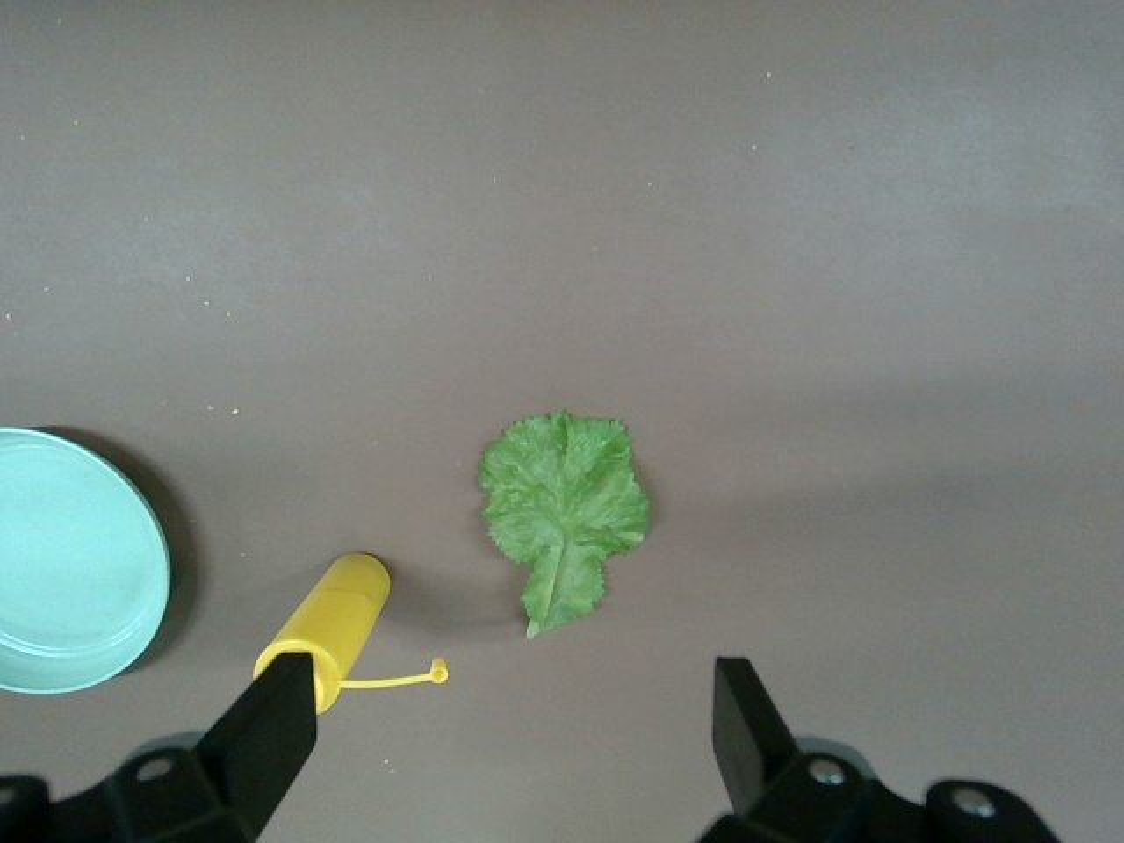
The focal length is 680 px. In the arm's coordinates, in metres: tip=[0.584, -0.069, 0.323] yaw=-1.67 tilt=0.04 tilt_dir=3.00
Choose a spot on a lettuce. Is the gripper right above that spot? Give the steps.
Lettuce: at (566, 508)
Where the gripper would land: (547, 436)
Offset right in the image ≈ 0.013 m
Offset up in the image ≈ -0.052 m
Image right, in the arm's axes = (cos(yaw), sin(yaw)) = (cos(-1.67), sin(-1.67)) = (-0.099, -0.995)
Image up, in the arm's axes = (-sin(yaw), cos(yaw)) = (0.995, -0.099)
Move = offset right × image right + offset up × image up = 0.013 × (-0.099, -0.995) + (-0.052) × (0.995, -0.099) = (-0.053, -0.008) m
Target = tip + move = (0.584, -0.069) + (-0.053, -0.008) = (0.531, -0.077) m
Distance to move = √((-0.053)² + (-0.008)²) = 0.054 m
Lined up (within 0.02 m)? 0.054 ≥ 0.02, so no
